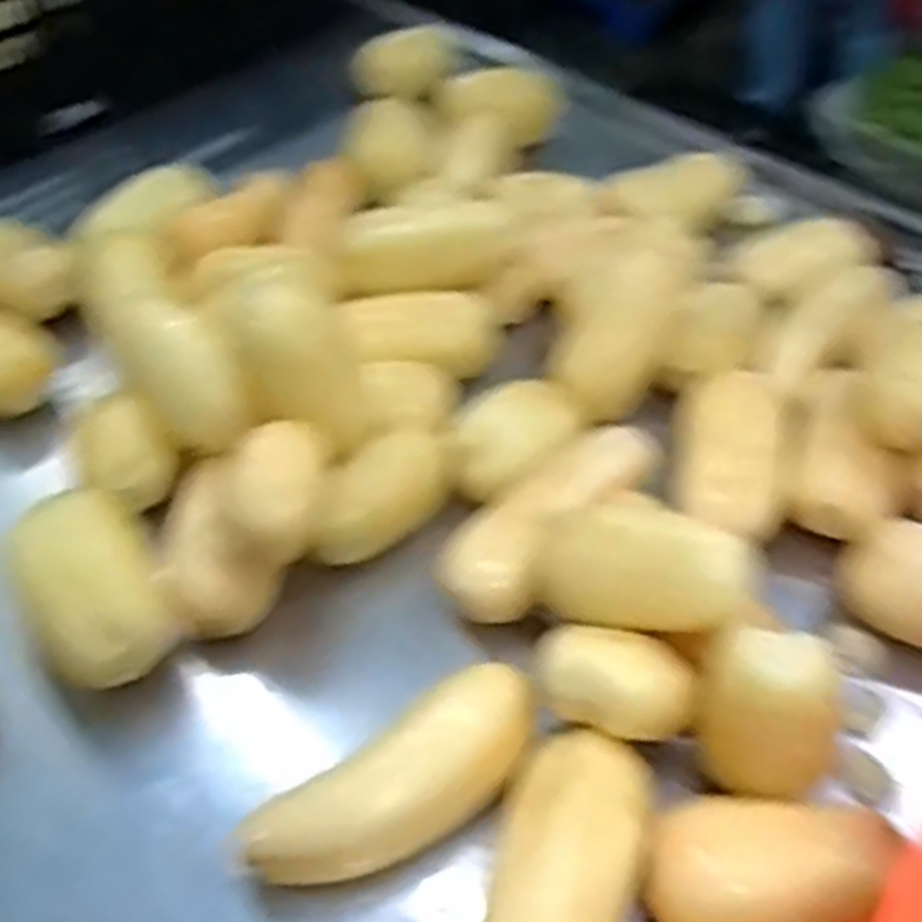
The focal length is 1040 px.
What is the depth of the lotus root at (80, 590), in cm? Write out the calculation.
Edge pixels: (52, 495), (121, 687)
True size ≈ 13.1 cm
Apparent size = √((121 − 52)² + (687 − 495)²) = 204 px
Distance = focal length × true size ÷ apparent size = 1040 × 13.1 ÷ 204 = 66.8 cm
